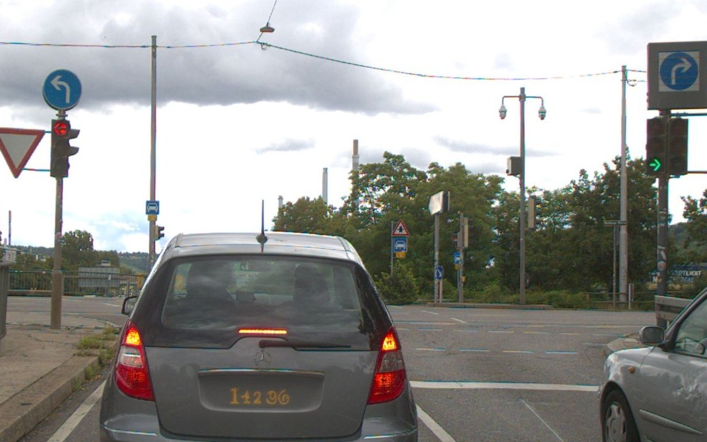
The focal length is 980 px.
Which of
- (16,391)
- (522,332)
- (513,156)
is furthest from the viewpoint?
(513,156)

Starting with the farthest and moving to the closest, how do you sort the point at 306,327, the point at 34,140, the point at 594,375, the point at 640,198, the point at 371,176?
1. the point at 371,176
2. the point at 640,198
3. the point at 34,140
4. the point at 594,375
5. the point at 306,327

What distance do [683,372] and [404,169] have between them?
233ft

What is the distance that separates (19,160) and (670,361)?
36.3 feet

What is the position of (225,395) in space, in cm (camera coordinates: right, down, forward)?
(-67, 87, 508)

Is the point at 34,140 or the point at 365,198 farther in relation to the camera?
the point at 365,198

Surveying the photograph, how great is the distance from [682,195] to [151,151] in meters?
28.7

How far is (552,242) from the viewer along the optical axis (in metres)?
52.8

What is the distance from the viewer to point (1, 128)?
1458 cm

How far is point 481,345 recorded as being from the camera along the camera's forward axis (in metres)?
16.6

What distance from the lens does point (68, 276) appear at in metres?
39.9

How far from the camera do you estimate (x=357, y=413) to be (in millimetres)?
5152

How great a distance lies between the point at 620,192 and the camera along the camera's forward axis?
168ft

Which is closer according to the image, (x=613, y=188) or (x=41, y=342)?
(x=41, y=342)

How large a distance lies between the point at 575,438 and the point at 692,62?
9416mm

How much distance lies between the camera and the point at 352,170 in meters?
77.0

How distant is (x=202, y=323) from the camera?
16.8 ft

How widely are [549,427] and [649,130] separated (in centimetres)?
833

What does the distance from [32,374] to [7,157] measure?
19.2 feet

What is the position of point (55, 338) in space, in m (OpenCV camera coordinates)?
(-4.20, 1.58, 13.51)

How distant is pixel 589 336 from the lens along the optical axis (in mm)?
19321

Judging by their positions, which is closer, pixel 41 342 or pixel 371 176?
pixel 41 342

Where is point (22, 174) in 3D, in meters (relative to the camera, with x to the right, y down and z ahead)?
(-5.07, -0.68, 14.67)
